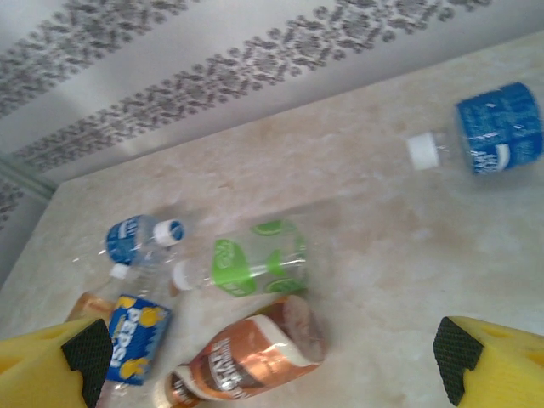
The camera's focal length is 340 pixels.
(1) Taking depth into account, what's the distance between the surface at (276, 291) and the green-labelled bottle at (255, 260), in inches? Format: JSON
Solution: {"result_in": 1.7}
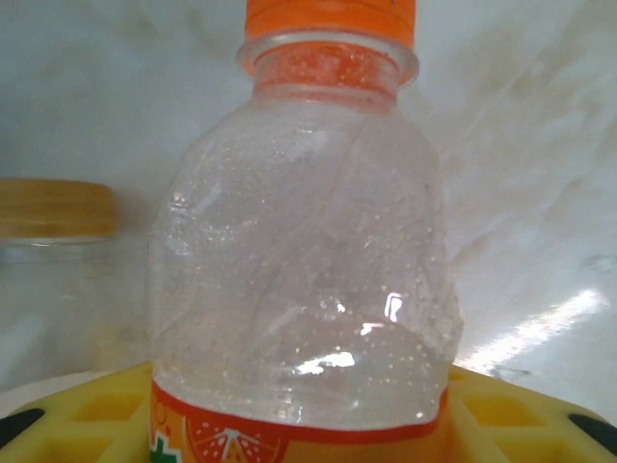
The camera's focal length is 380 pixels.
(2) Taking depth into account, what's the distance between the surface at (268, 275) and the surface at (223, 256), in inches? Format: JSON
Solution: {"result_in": 0.4}
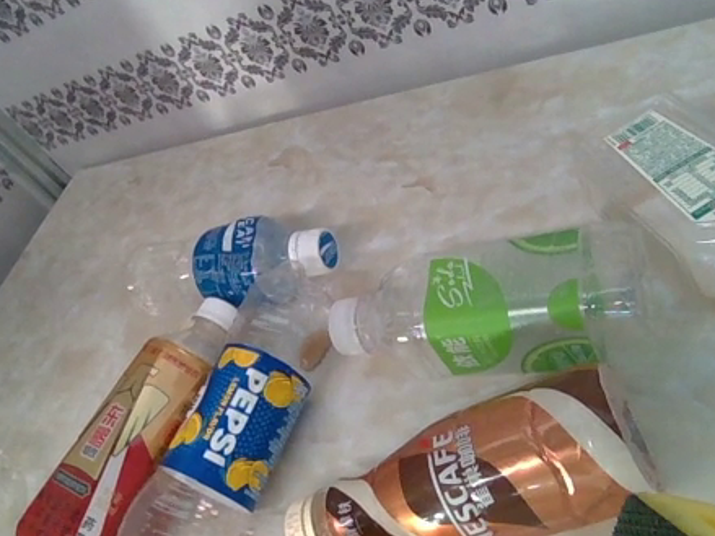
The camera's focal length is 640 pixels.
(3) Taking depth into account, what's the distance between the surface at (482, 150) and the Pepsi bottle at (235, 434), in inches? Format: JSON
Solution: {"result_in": 10.1}
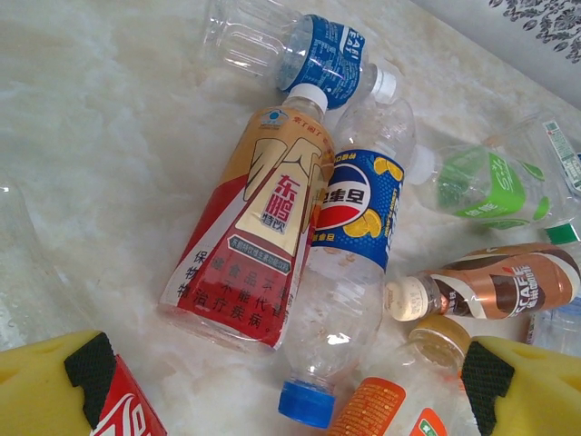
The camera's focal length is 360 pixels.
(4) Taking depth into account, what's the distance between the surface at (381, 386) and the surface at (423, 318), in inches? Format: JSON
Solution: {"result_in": 2.9}
